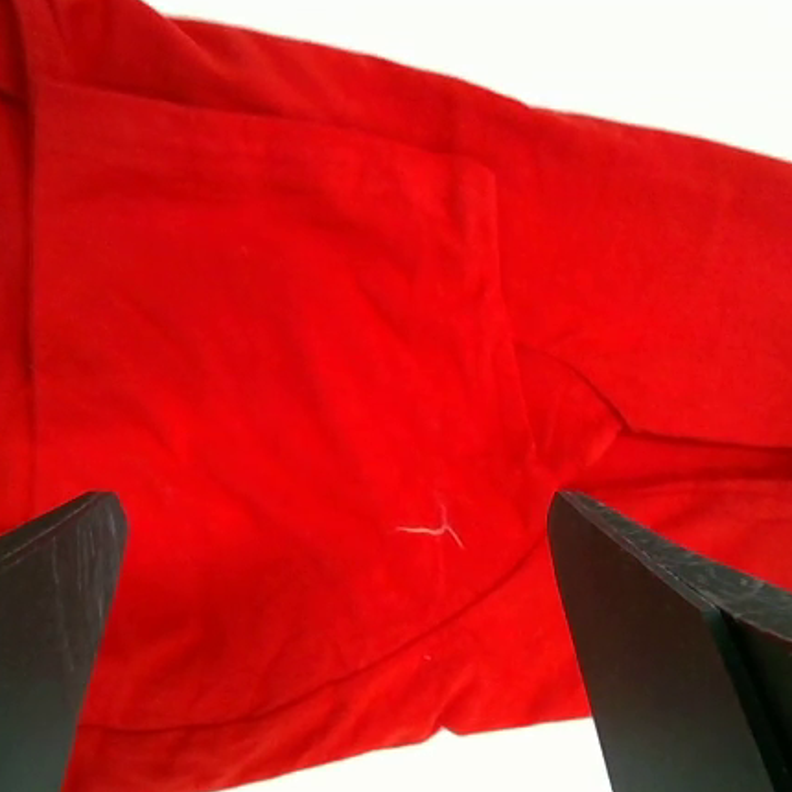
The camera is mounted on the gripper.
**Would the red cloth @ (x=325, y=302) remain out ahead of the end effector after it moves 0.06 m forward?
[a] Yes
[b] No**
[a] Yes

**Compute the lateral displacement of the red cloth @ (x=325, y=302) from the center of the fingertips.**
0.006 m to the left

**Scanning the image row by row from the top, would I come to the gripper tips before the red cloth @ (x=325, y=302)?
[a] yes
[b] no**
[b] no

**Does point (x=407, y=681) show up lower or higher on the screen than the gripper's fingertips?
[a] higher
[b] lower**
[b] lower

